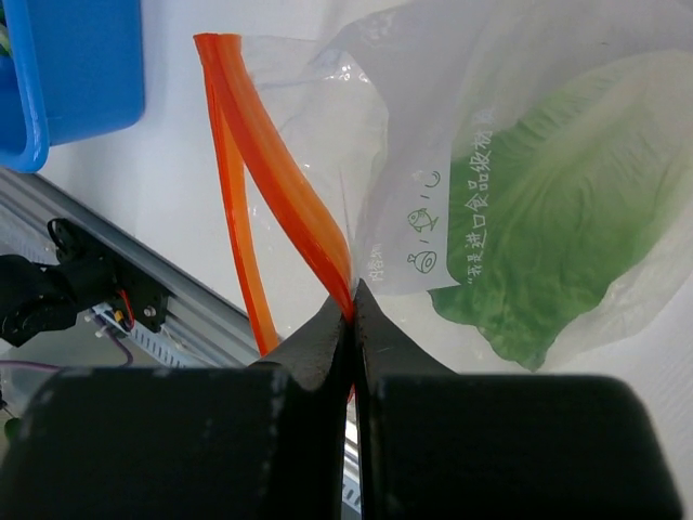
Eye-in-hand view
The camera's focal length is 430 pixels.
Along the optical axis, what's the offset from the zipper located at (x=284, y=199) to pixel (x=66, y=33)? A rough figure will do. Reply in plain English. It's 21 cm farther away.
Along the optical axis, what's the offset from the zip-top bag located at (x=519, y=217) to pixel (x=426, y=345)? A rough figure will do. Reply in plain English. It's 8 cm farther away.
Along the optical axis, what's the offset from pixel (x=643, y=361) to pixel (x=186, y=183)? A rough figure will do. Reply in plain English. It's 15 cm farther away.
Along the optical axis, what's the offset from pixel (x=361, y=36) to pixel (x=221, y=28)? A rough figure will do. Reply in plain English. It's 5 cm farther away.
60 cm — is pixel (x=535, y=239) closer than that to the camera? Return a boolean. true
How far apart are the zipper located at (x=284, y=199) and the zip-top bag located at (x=519, y=217) in real space, point to point? A rough figure will do. Reply in plain English. Looks like 21 cm.
Estimate the true distance between pixel (x=221, y=28) and pixel (x=643, y=361). A rough figure will do. Reply in plain English. They're about 42 cm apart.
